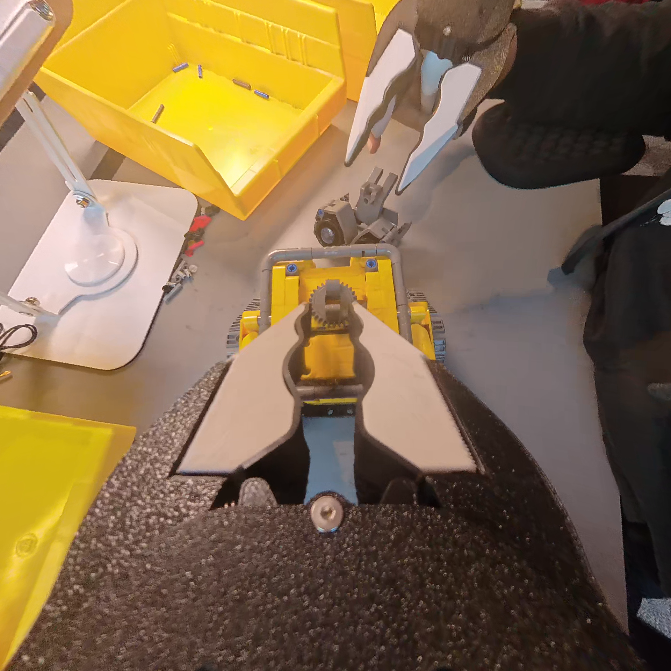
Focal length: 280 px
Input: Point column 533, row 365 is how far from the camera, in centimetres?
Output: Looking through the camera, point column 533, row 365 is about 26.2cm away.
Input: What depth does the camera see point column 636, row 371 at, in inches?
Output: The estimated depth of point column 636, row 371 from the camera is 8.4in.
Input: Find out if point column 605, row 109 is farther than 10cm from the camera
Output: Yes.
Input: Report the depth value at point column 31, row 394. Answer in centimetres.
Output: The estimated depth of point column 31, row 394 from the camera is 27.2cm.
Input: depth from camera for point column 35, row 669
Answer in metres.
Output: Point column 35, row 669 sits 0.039m from the camera.
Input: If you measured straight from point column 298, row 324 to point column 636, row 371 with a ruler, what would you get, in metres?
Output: Taking depth into account, point column 298, row 324 and point column 636, row 371 are 0.265m apart.
